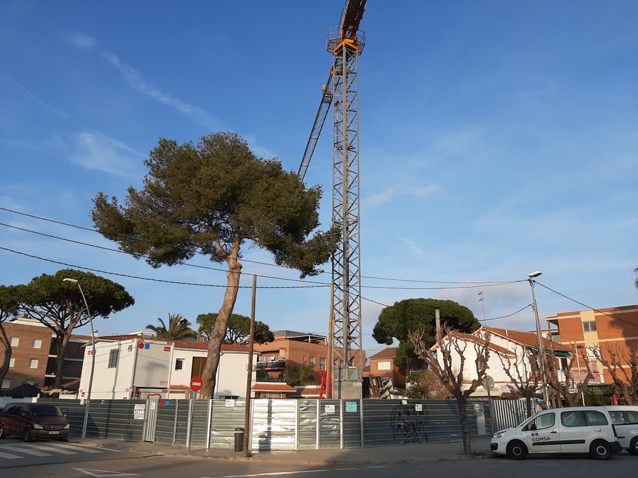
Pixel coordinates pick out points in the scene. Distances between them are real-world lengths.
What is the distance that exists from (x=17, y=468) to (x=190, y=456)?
236 inches

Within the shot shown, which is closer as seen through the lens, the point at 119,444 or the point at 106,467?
the point at 106,467

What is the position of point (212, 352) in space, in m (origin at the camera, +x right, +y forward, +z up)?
(-5.07, 24.66, -5.45)

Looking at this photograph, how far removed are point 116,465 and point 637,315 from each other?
2081 inches

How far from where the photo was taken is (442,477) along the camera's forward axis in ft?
38.1

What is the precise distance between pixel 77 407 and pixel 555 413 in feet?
77.8

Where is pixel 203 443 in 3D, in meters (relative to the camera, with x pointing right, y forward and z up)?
(-4.62, 20.53, -8.17)

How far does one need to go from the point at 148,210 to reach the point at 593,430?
854 inches

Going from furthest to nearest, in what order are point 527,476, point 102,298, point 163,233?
point 102,298
point 163,233
point 527,476

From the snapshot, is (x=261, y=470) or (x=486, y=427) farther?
(x=486, y=427)

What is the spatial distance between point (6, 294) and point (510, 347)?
1844 inches

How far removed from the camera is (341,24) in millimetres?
36938

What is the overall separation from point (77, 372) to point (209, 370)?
2177 inches

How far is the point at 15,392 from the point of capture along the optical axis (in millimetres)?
44969

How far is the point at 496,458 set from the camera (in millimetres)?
17156

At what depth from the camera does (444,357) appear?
750 inches

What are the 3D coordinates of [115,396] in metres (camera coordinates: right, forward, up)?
(-15.07, 38.25, -11.72)

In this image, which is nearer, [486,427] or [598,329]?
[486,427]

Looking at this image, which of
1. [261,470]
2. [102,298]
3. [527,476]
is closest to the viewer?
[527,476]

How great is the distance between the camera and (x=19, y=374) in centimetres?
6309

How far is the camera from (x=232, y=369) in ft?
137

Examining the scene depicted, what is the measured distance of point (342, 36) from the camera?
121 feet

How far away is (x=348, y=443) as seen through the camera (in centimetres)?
2020
